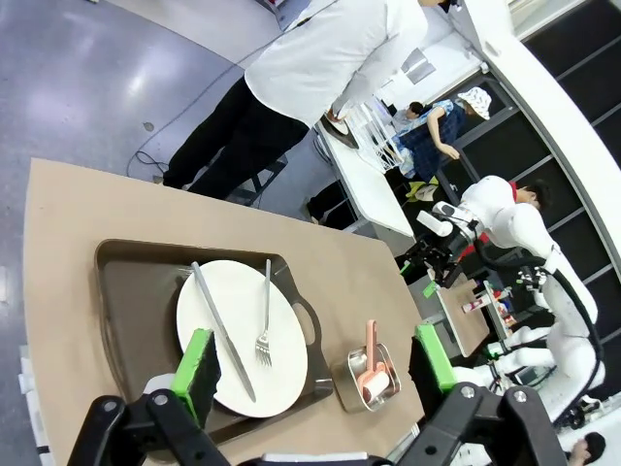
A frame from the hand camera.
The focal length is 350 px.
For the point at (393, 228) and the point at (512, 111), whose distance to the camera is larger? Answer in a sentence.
The point at (512, 111) is farther.
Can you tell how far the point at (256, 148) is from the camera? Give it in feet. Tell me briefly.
Somewhere near 3.8 feet.
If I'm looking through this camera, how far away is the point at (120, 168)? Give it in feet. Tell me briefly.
5.0 feet.
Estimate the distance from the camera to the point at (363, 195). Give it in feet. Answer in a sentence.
It's about 4.6 feet away.
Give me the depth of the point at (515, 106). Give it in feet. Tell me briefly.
Looks like 13.4 feet.
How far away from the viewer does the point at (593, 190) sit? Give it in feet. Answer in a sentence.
The point at (593, 190) sits about 10.7 feet away.
